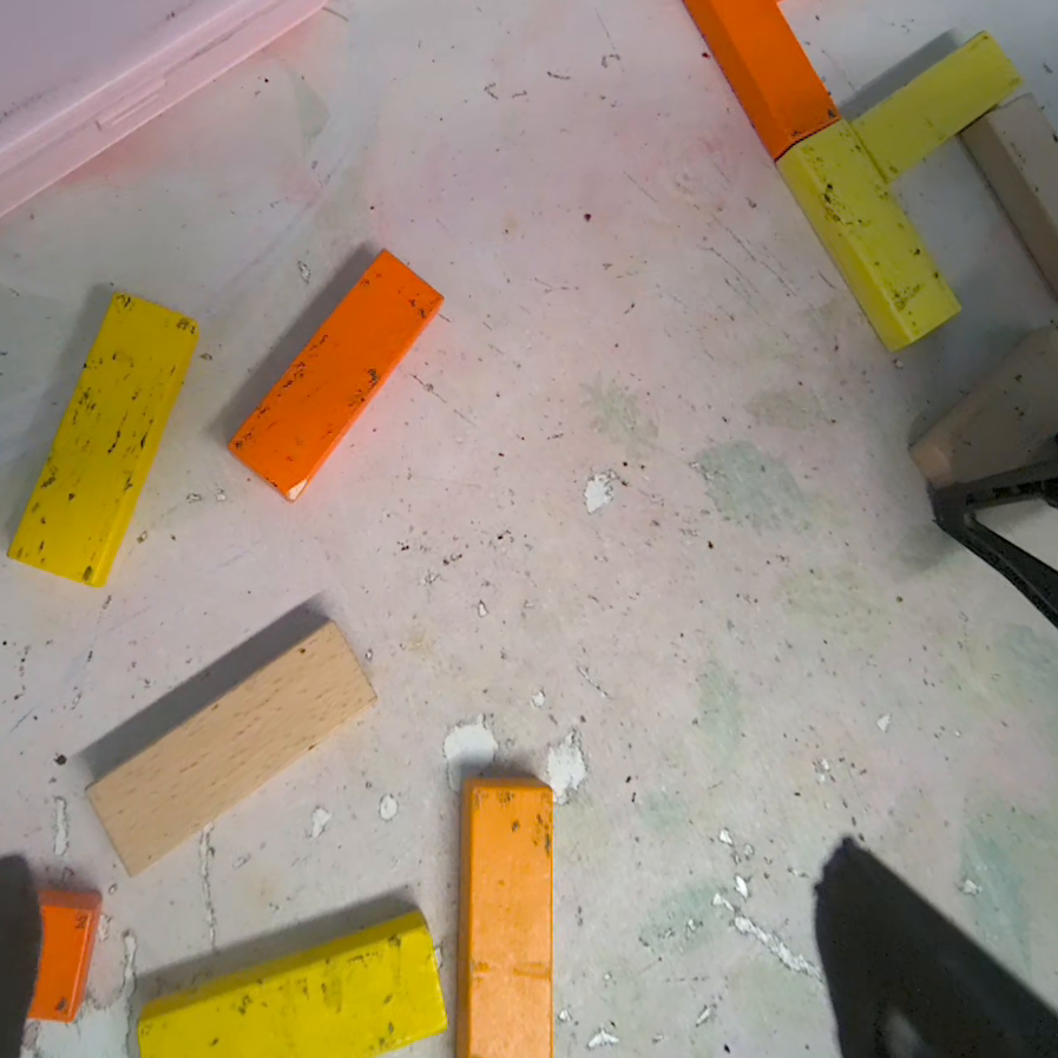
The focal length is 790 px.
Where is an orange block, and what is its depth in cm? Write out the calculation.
Location: (369, 333)
Edge pixels: (259, 474), (417, 276)
Apparent size = sqrt((417 - 259)**2 + (474 - 276)**2) = 253 px
Physical size ~ 8.6 cm
Depth = focal length * physical size / apparent size = 790 * 8.6 / 253 = 26.9 cm
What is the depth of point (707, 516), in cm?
30.4
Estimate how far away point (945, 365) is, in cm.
33.5
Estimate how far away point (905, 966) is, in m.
0.075
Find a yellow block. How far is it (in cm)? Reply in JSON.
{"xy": [346, 1001], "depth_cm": 24.2}
